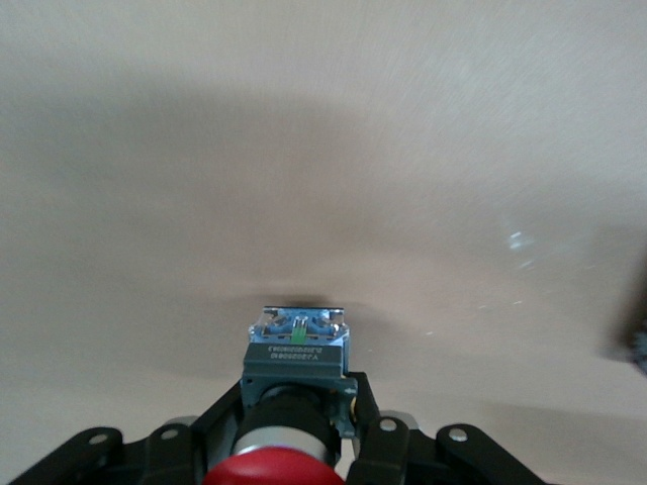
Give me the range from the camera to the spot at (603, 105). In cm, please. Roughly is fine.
About 14 cm.
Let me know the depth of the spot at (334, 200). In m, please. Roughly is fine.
About 0.16 m.
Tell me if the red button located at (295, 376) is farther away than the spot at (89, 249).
Nope.
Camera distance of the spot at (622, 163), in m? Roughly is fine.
About 0.15 m.
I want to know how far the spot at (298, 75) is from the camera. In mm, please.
About 139 mm.
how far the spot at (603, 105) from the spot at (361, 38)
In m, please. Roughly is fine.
About 0.09 m.
